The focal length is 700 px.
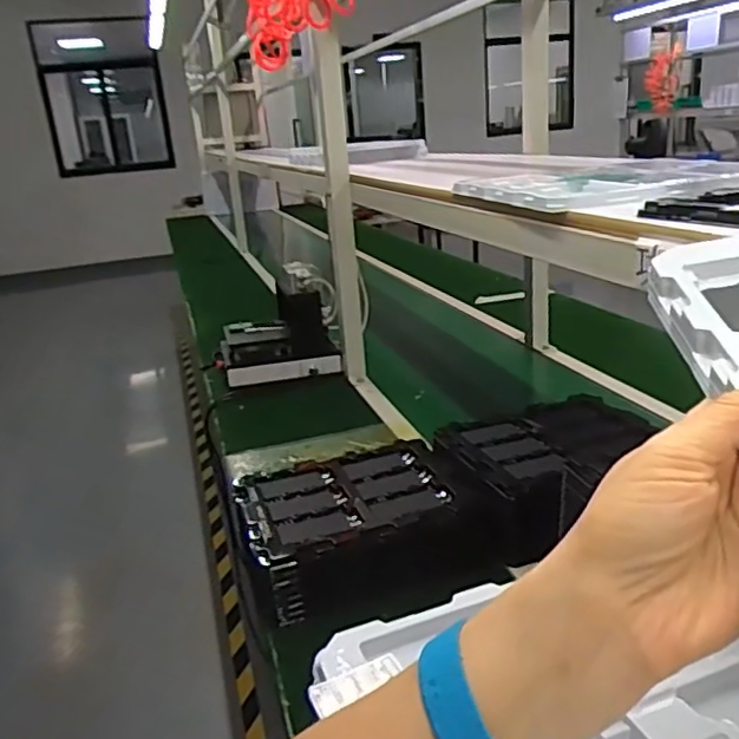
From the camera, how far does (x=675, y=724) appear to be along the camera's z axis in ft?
1.066

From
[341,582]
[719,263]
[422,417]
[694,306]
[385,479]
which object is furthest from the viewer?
[422,417]

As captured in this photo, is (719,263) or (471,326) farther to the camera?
(471,326)

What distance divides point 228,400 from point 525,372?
0.683 meters

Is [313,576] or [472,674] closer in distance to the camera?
[472,674]

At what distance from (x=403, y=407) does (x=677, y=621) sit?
1.119m

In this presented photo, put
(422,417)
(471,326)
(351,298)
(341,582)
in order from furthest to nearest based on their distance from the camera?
(471,326)
(351,298)
(422,417)
(341,582)

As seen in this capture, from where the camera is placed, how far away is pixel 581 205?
2.241ft

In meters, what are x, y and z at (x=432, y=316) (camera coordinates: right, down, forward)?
(0.157, -0.131, 1.750)

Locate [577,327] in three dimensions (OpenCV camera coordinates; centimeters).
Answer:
(47.8, -9.6, 161.4)

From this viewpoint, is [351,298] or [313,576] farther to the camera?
[351,298]

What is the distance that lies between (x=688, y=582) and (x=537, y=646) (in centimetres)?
5.5

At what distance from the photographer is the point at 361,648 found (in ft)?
1.297

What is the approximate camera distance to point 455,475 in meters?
0.888

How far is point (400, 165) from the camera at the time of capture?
1466 mm

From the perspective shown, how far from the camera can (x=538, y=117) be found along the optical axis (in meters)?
1.453

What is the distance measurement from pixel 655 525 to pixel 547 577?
0.041 meters

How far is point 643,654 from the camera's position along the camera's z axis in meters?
0.230

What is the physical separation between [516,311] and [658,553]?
182.9 centimetres

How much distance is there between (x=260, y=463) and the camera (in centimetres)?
119.9

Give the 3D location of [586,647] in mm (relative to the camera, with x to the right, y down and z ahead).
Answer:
(71, 92, 232)

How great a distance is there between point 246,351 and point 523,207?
94.4cm

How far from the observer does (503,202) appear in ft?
2.460
